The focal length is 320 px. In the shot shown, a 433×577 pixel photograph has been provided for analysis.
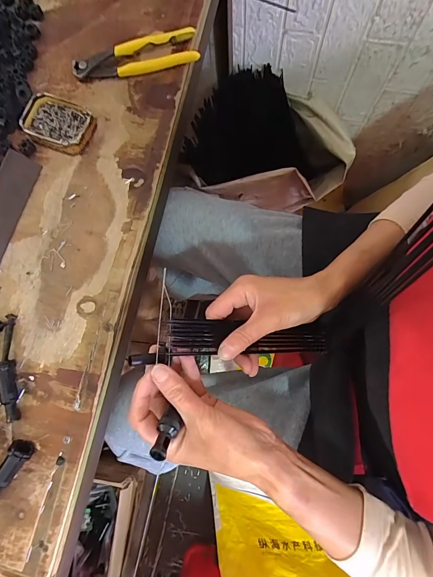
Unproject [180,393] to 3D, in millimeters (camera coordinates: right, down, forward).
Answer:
(-30, 89, 257)

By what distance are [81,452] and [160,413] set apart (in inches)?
4.71

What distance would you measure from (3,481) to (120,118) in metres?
0.444

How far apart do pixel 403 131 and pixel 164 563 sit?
1344 millimetres

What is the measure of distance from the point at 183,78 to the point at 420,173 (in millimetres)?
573

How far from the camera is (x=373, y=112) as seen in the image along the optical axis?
0.772 metres

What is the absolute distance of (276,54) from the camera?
2.244ft

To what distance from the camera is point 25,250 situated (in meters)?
0.386

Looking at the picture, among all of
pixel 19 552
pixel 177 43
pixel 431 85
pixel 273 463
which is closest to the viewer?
pixel 273 463

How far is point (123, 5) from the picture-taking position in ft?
1.521

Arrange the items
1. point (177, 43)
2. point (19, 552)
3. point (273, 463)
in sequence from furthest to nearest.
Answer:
1. point (177, 43)
2. point (19, 552)
3. point (273, 463)

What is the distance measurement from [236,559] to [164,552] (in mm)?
265

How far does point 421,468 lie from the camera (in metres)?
0.222

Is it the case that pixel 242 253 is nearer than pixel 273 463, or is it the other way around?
pixel 273 463

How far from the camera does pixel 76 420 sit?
0.327 meters

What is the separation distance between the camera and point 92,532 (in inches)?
29.48

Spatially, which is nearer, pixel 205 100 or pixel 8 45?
pixel 8 45

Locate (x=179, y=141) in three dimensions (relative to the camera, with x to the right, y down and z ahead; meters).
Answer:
(-0.081, -0.309, 0.694)

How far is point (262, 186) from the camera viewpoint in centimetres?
75.9

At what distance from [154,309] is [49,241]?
2.282 ft

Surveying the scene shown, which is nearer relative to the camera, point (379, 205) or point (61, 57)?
point (61, 57)

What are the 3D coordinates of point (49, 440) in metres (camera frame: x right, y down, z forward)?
(-0.180, 0.165, 0.324)

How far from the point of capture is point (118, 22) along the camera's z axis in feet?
1.501
